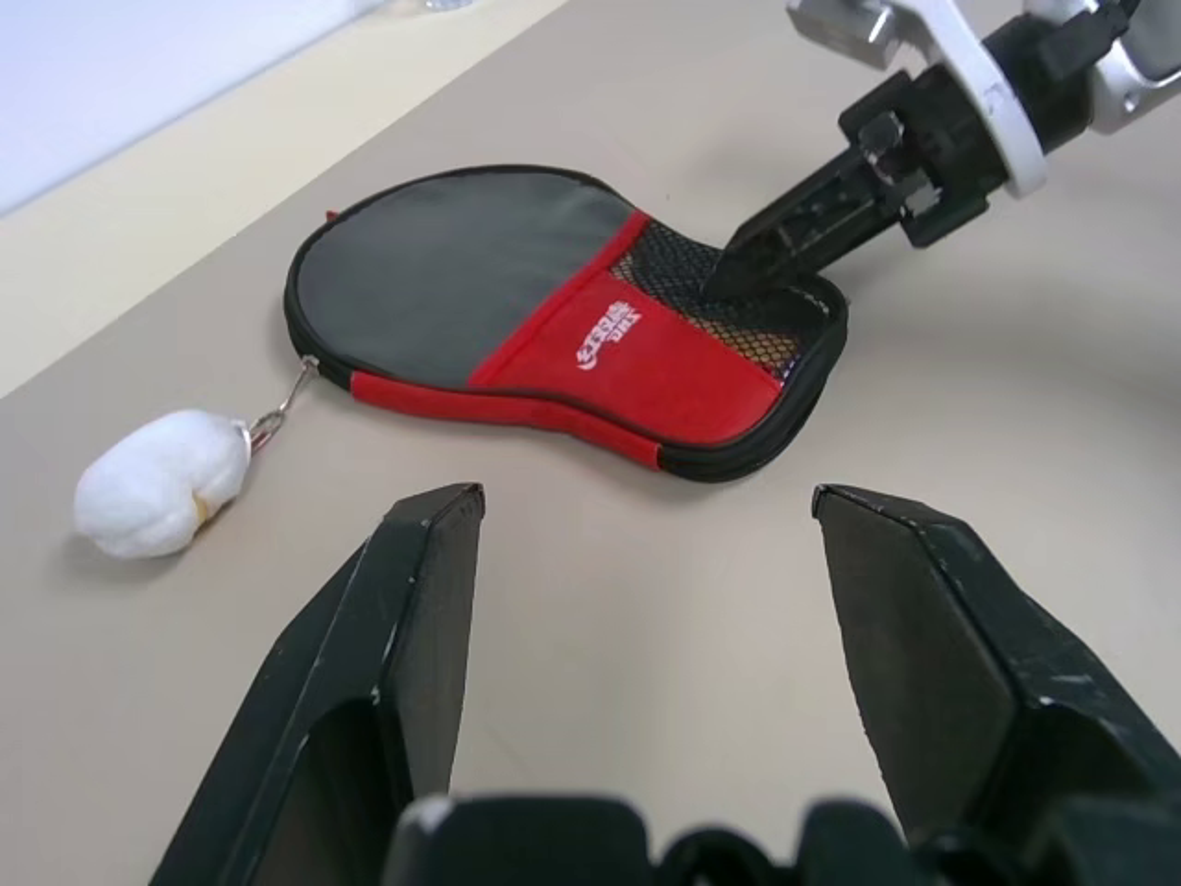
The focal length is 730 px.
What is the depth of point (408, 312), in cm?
31.8
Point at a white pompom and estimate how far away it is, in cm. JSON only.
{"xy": [170, 475], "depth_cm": 23.2}
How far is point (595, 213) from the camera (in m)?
0.350
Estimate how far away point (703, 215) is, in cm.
35.3
